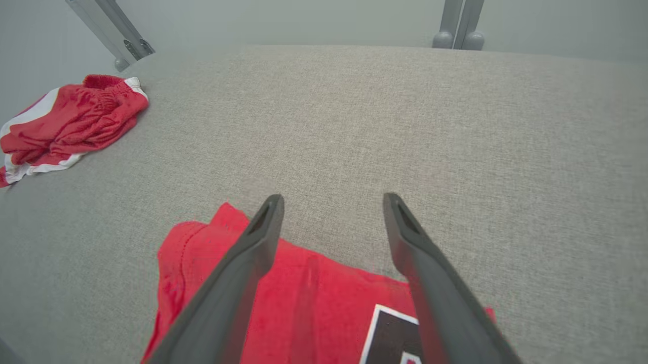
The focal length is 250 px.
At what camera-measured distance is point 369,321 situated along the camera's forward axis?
0.445 feet

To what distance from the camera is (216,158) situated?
0.272 meters

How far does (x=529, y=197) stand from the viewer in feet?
0.623

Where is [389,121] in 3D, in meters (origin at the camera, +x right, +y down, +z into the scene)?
(0.066, -0.061, 0.254)

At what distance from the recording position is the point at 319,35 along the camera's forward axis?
2.138 feet

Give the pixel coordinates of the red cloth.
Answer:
[314,298]

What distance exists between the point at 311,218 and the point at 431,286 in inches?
5.96

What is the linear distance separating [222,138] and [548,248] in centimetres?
31.2

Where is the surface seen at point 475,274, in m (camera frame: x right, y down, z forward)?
(0.104, 0.064, 0.171)

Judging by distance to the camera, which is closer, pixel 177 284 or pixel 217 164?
pixel 177 284

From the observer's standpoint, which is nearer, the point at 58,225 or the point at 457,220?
the point at 457,220

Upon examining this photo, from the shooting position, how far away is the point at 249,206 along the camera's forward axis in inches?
9.15

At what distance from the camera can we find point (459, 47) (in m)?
0.563

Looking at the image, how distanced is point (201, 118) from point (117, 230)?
0.157 meters

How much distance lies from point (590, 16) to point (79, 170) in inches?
34.41

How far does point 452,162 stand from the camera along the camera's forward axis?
21.7cm

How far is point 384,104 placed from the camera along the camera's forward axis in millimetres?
269

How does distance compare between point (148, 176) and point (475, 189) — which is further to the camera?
point (148, 176)
